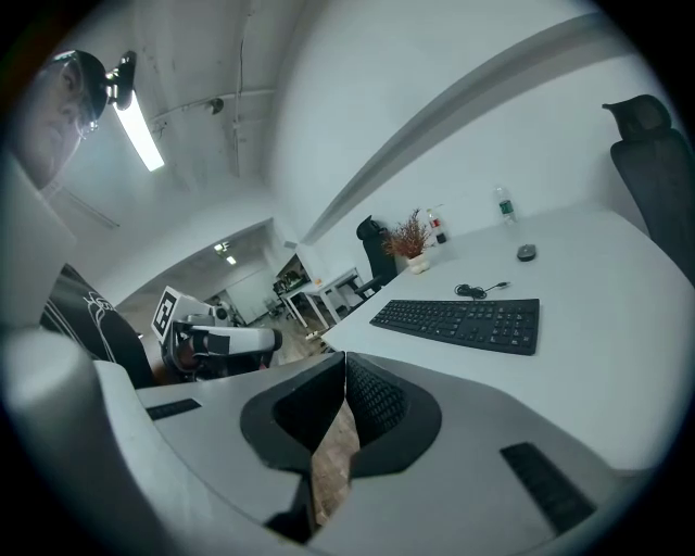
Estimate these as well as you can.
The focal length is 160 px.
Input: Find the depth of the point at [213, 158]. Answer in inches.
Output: 68.3 in.
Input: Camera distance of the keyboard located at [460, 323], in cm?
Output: 30.5 cm.
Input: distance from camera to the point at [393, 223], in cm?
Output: 129.9 cm.
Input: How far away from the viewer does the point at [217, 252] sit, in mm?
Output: 4175 mm.
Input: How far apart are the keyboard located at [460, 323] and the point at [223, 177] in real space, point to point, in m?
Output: 3.555 m.
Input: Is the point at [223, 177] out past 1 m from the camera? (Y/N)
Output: Y.
